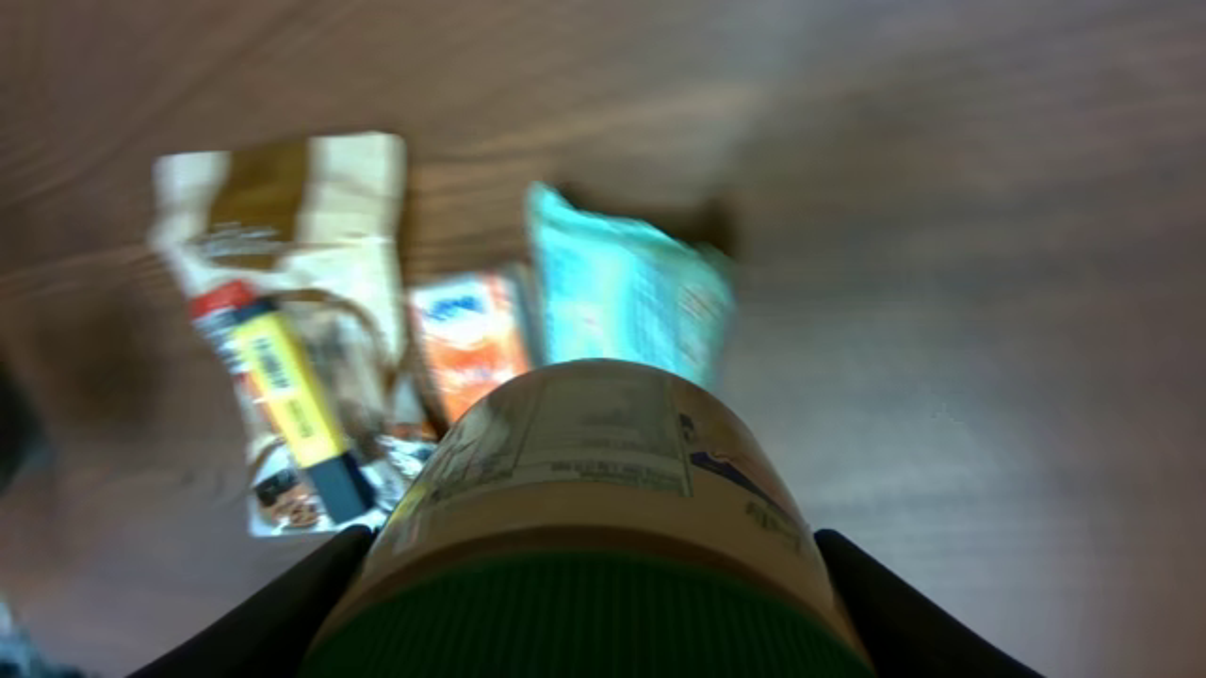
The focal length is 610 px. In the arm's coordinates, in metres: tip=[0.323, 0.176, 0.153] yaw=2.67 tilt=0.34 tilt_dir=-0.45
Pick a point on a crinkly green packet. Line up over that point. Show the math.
Crinkly green packet: at (637, 290)
Where the gripper would land: (737, 265)
Offset right in the picture ≈ -0.032 m
Offset up in the picture ≈ -0.006 m
Picture right, in the arm's axes = (cos(yaw), sin(yaw)) = (cos(2.67), sin(2.67)) = (-0.891, 0.454)
Picture up, in the arm's axes = (-sin(yaw), cos(yaw)) = (-0.454, -0.891)
Move = offset right * picture right + offset up * picture up = -0.032 * (-0.891, 0.454) + (-0.006) * (-0.454, -0.891) = (0.031, -0.009) m
New position = tip + move = (0.323, 0.176) + (0.031, -0.009) = (0.354, 0.167) m
Distance to move = sqrt(0.031^2 + (-0.009)^2) = 0.032 m
Lined up already (within 0.02 m)? 0.032 >= 0.02, so no
